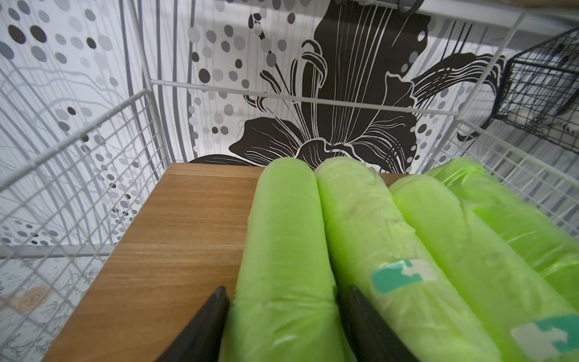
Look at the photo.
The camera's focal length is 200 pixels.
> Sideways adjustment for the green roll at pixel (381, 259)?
4.4 cm to the right.
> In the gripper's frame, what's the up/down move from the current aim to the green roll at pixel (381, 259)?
1.3 cm up.
